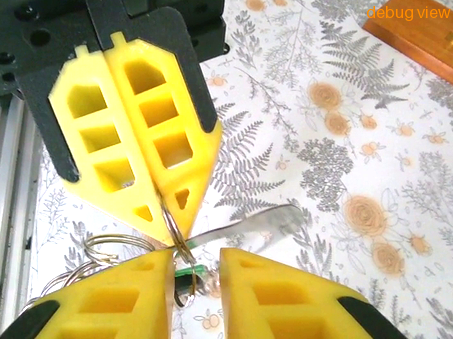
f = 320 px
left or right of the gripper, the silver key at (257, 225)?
right
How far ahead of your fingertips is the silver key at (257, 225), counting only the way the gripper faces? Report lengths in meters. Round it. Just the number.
0.16
